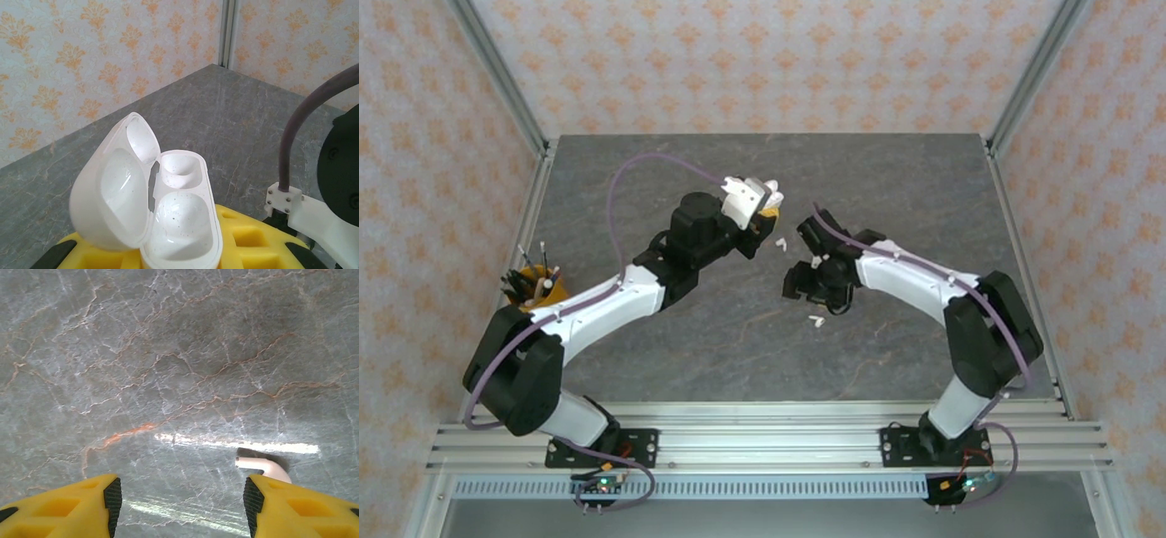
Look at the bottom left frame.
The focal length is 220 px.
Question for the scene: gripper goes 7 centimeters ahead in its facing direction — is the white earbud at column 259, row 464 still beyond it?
no
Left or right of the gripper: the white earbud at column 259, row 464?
right
